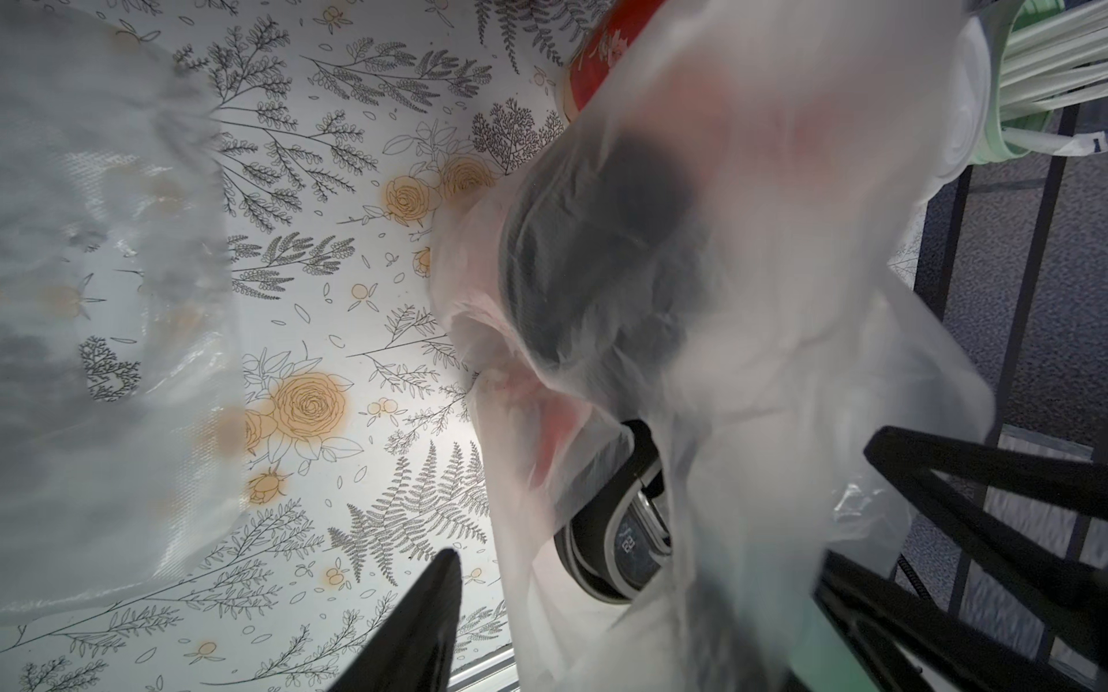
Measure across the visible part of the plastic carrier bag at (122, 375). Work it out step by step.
Real size ≈ 29.0 cm
Edges: (122, 33), (122, 598)
Size in the image = 598 - 33 = 565 px
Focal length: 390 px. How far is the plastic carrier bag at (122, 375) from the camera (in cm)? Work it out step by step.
Distance from the camera = focal length · real size / size in the image = 390 · 29.0 / 565 = 20.0 cm
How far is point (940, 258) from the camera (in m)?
0.585
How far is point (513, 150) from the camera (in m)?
0.282
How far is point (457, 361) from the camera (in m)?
0.292
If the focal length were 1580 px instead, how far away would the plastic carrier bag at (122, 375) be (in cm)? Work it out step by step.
Distance from the camera = focal length · real size / size in the image = 1580 · 29.0 / 565 = 81.1 cm
